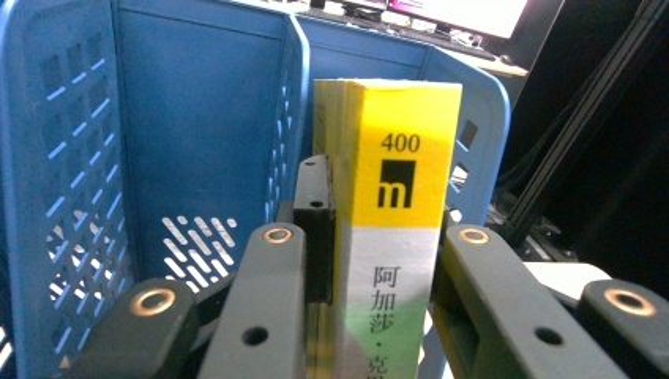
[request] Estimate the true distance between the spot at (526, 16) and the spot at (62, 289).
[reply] Approx. 1.904 meters
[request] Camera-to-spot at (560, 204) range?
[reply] Approx. 1.427 meters
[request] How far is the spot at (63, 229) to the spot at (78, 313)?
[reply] Approx. 0.044 meters
